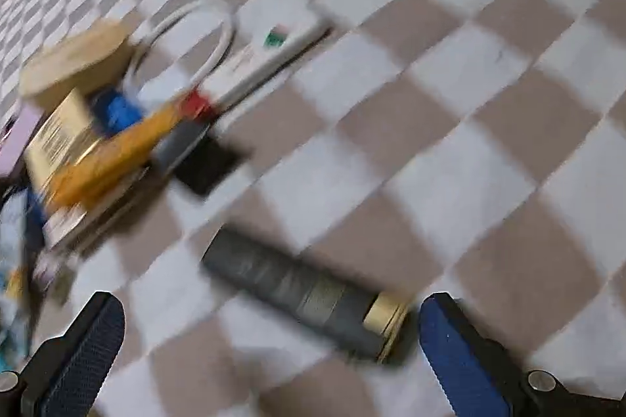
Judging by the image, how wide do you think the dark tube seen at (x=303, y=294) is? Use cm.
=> 1.8
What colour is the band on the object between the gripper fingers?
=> Gold
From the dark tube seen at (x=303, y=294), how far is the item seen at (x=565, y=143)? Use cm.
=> 10.3
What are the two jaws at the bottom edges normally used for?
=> They are used for gripping and picking up objects.
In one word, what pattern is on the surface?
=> Checkered
